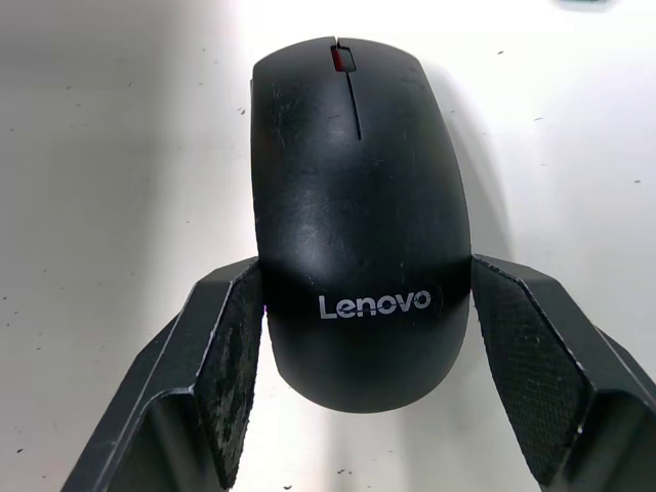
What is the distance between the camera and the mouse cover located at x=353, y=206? From the viewpoint of this photo, the mouse cover located at x=353, y=206 is 0.090 m away.
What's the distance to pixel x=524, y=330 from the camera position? Along the camera's viewing axis, pixel x=524, y=330 is 0.070 m out.
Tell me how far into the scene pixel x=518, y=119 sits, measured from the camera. Along the camera's viewing axis, pixel x=518, y=119 is 0.148 m out.
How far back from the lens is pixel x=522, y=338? Along the camera's viewing axis, pixel x=522, y=338 is 0.070 m out.
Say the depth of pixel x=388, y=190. The depth of pixel x=388, y=190 is 0.092 m.
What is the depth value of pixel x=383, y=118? The camera is separated from pixel x=383, y=118 by 0.100 m.
